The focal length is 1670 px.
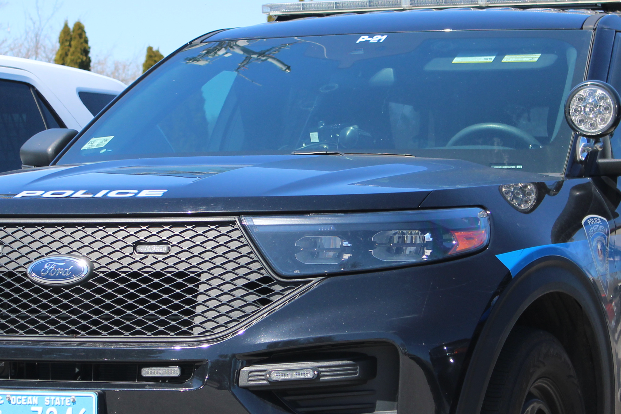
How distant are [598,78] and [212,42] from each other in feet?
5.18

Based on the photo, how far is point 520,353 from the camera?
187 inches

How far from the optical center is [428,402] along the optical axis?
173 inches

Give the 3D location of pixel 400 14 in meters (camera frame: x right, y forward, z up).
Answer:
(0.34, 6.32, 0.72)

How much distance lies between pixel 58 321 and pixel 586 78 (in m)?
2.14

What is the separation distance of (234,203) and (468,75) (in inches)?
61.2

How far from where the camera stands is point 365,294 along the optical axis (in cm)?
440

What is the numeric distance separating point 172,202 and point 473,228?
2.74 ft

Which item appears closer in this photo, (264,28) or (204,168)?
(204,168)

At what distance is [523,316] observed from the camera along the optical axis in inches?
198

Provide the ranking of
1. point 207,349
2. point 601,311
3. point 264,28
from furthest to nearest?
1. point 264,28
2. point 601,311
3. point 207,349

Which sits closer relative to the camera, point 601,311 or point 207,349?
point 207,349

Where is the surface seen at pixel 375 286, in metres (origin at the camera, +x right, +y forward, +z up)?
(0.17, 4.42, -0.21)

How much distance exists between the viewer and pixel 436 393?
441 centimetres

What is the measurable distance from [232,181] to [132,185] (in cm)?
29

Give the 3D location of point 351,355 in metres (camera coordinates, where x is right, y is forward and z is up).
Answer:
(0.11, 4.38, -0.39)

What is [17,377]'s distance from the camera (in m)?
4.58

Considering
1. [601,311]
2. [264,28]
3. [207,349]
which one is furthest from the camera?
[264,28]

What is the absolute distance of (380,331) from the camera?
436cm

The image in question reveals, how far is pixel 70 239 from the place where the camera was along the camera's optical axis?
4610 millimetres

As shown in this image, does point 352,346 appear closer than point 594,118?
Yes

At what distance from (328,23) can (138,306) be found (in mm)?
2149

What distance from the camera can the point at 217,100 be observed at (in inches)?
238
